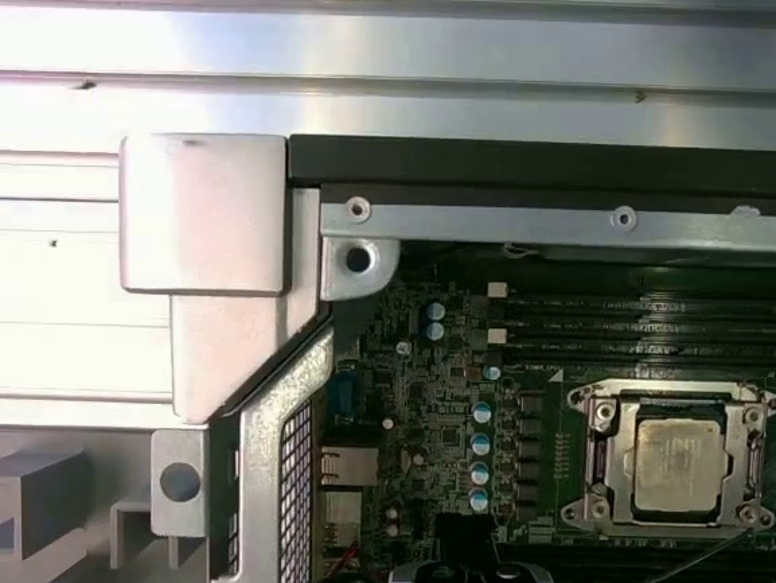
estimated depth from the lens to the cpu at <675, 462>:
24 centimetres
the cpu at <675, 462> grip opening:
4 centimetres
